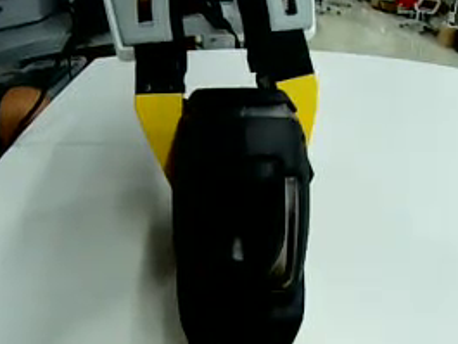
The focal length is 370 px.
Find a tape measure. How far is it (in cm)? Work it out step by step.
Pixel: (241, 222)
Endpoints: (173, 228), (308, 228)
Apparent size = 308 − 173 = 135 px
Real size ≈ 4.4 cm
Distance = focal length × real size ÷ apparent size = 370 × 4.4 ÷ 135 = 12.1 cm
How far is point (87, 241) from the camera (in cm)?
18.6
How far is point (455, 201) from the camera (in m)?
0.223
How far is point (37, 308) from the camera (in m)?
0.147
